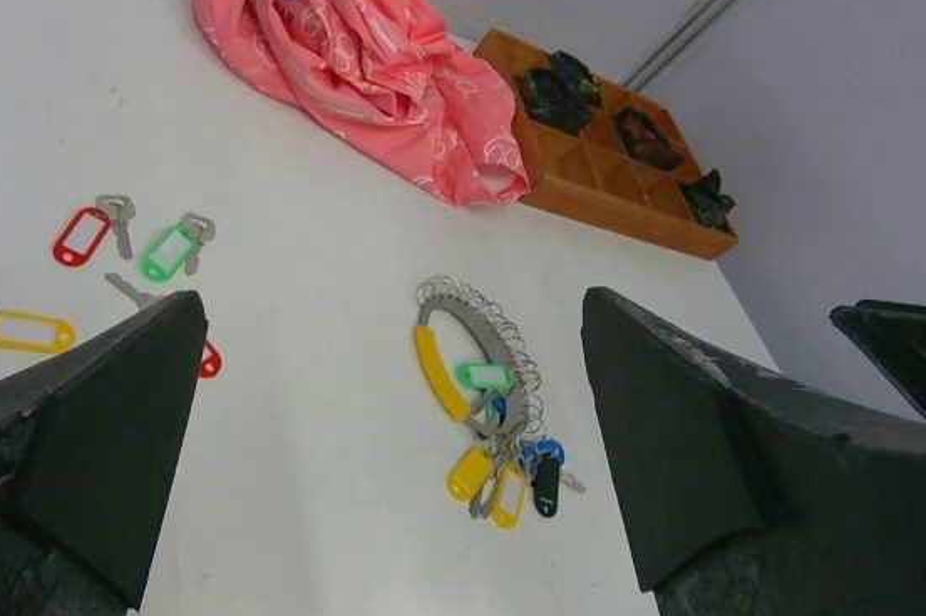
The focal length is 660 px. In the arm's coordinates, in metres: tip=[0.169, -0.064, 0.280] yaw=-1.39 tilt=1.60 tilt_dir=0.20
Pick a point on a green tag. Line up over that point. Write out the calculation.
Green tag: pixel (173, 248)
Where the gripper would land: (120, 572)
Offset right in the image ≈ -0.018 m (measured in the arm's xy plane; from this camera angle, the point appears right of the landing spot)
Offset up in the image ≈ 0.200 m
Image right, in the arm's axes = (cos(yaw), sin(yaw)) = (cos(-1.39), sin(-1.39)) = (0.180, -0.984)
Image up, in the arm's axes = (-sin(yaw), cos(yaw)) = (0.984, 0.180)
Move = offset right × image right + offset up × image up = -0.018 × (0.180, -0.984) + 0.200 × (0.984, 0.180) = (0.194, 0.054) m
Goal = tip + move = (0.169, -0.064) + (0.194, 0.054) = (0.363, -0.010) m
Distance to move = √(0.194² + 0.054²) = 0.201 m
Lined up to begin with (within 0.02 m)? 0.201 ≥ 0.02, so no
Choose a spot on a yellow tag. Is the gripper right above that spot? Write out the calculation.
Yellow tag: pixel (511, 482)
Where the gripper would land: (120, 572)
Offset right in the image ≈ 0.260 m
Offset up in the image ≈ 0.091 m
Image right, in the arm's axes = (cos(yaw), sin(yaw)) = (cos(-1.39), sin(-1.39)) = (0.180, -0.984)
Image up, in the arm's axes = (-sin(yaw), cos(yaw)) = (0.984, 0.180)
Move = offset right × image right + offset up × image up = 0.260 × (0.180, -0.984) + 0.091 × (0.984, 0.180) = (0.136, -0.239) m
Goal = tip + move = (0.169, -0.064) + (0.136, -0.239) = (0.305, -0.303) m
Distance to move = √(0.136² + (-0.239)²) = 0.275 m
Lined up (within 0.02 m)? 0.275 ≥ 0.02, so no
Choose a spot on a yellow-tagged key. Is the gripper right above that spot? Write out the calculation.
Yellow-tagged key: pixel (9, 328)
Where the gripper would land: (120, 572)
Offset right in the image ≈ -0.091 m
Offset up in the image ≈ 0.113 m
Image right, in the arm's axes = (cos(yaw), sin(yaw)) = (cos(-1.39), sin(-1.39)) = (0.180, -0.984)
Image up, in the arm's axes = (-sin(yaw), cos(yaw)) = (0.984, 0.180)
Move = offset right × image right + offset up × image up = -0.091 × (0.180, -0.984) + 0.113 × (0.984, 0.180) = (0.095, 0.110) m
Goal = tip + move = (0.169, -0.064) + (0.095, 0.110) = (0.264, 0.046) m
Distance to move = √(0.095² + 0.110²) = 0.145 m
Lined up (within 0.02 m)? 0.145 ≥ 0.02, so no
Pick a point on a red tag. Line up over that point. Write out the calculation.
Red tag: pixel (91, 223)
Where the gripper would land: (120, 572)
Offset right in the image ≈ -0.072 m
Offset up in the image ≈ 0.200 m
Image right, in the arm's axes = (cos(yaw), sin(yaw)) = (cos(-1.39), sin(-1.39)) = (0.180, -0.984)
Image up, in the arm's axes = (-sin(yaw), cos(yaw)) = (0.984, 0.180)
Move = offset right × image right + offset up × image up = -0.072 × (0.180, -0.984) + 0.200 × (0.984, 0.180) = (0.184, 0.107) m
Goal = tip + move = (0.169, -0.064) + (0.184, 0.107) = (0.353, 0.043) m
Distance to move = √(0.184² + 0.107²) = 0.213 m
Lined up to begin with (within 0.02 m)? 0.213 ≥ 0.02, so no
